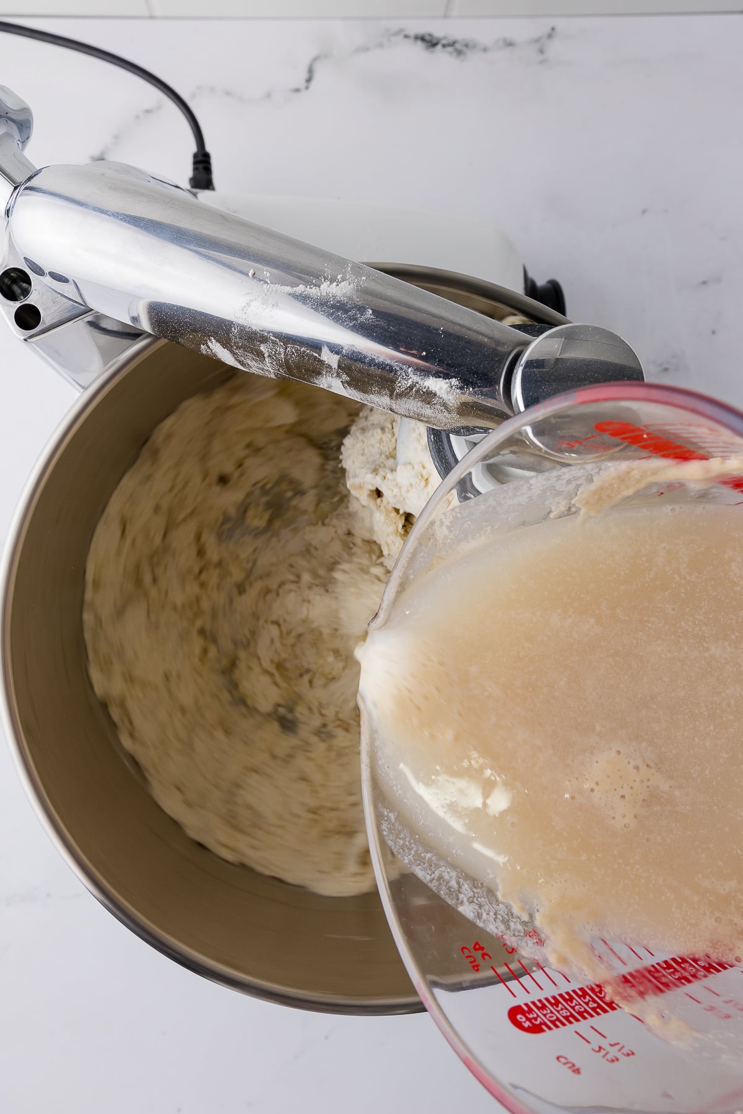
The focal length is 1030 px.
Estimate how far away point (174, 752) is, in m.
0.353
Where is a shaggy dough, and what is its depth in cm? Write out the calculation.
Location: (249, 619)
Endpoints: (249, 379), (249, 864)
Apparent size = 864 - 379 = 485 px
True size ~ 17.0 cm
Depth = focal length * true size / apparent size = 1030 * 17.0 / 485 = 36.1 cm
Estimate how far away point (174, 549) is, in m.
0.358
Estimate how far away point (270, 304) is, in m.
0.272
